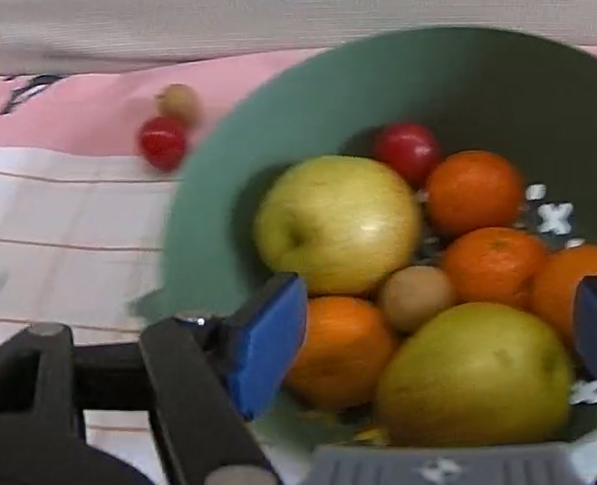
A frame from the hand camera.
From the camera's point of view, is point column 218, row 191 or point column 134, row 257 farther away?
Point column 134, row 257
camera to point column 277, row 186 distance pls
Approximately 278mm
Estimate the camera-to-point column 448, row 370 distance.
Approximately 213mm
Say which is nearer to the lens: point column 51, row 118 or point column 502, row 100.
Point column 502, row 100
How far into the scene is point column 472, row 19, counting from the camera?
Approximately 423mm
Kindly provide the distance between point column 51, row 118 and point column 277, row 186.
Approximately 228mm
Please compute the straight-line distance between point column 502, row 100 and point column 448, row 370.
Approximately 134mm
